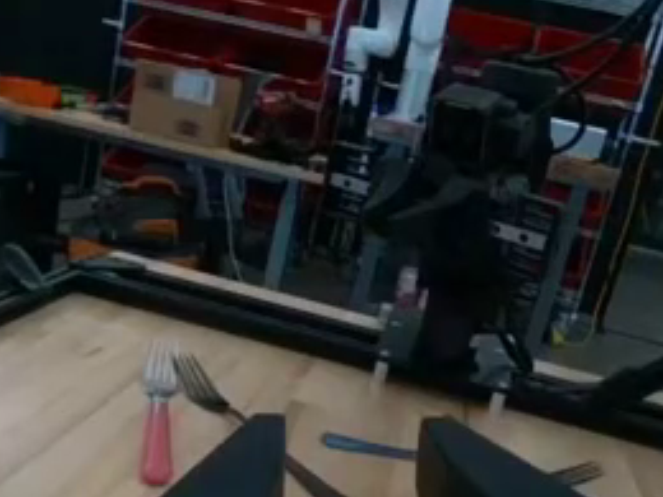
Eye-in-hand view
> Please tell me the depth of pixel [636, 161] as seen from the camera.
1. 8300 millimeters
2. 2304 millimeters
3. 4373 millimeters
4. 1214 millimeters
3. 4373 millimeters
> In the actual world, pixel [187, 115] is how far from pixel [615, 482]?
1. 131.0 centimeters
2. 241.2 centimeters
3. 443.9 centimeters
2. 241.2 centimeters
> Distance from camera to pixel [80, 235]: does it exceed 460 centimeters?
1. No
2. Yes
1. No
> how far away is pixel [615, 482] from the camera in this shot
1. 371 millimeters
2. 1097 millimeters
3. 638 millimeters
3. 638 millimeters
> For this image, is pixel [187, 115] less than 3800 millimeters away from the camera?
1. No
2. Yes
2. Yes
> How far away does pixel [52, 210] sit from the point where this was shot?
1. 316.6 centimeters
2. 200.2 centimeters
1. 316.6 centimeters
